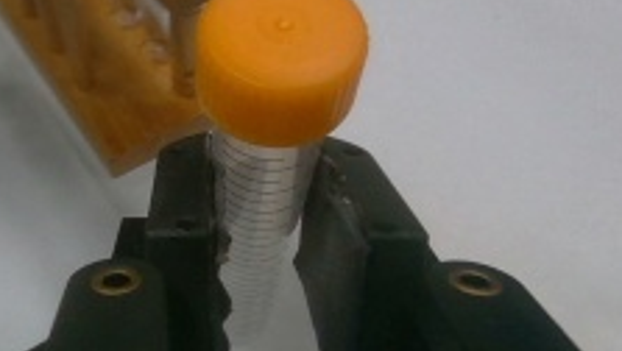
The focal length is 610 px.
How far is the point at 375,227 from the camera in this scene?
7.8 cm

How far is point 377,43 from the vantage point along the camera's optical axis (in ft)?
1.091

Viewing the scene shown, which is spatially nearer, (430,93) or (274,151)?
(274,151)

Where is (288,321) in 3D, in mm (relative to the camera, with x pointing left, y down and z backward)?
(9, 55, -234)

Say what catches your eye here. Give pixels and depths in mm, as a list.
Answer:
- orange-capped tube (277, 101): 59 mm

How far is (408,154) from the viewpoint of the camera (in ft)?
0.957

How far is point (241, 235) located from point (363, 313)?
0.076ft

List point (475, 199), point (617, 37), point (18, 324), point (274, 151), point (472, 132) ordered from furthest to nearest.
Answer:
point (617, 37), point (472, 132), point (475, 199), point (18, 324), point (274, 151)

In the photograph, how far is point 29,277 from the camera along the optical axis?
0.224 m

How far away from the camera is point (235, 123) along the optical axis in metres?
0.063

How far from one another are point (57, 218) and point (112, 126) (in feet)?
0.151

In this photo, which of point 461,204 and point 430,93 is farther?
point 430,93

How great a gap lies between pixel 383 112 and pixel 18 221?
0.578 ft

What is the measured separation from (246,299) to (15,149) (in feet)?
0.619

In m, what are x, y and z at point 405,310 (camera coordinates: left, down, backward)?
(-0.011, 0.017, -0.079)

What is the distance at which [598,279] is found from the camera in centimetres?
26.9

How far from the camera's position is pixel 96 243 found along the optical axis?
0.237 meters

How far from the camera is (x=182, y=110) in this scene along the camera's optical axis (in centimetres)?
26.5
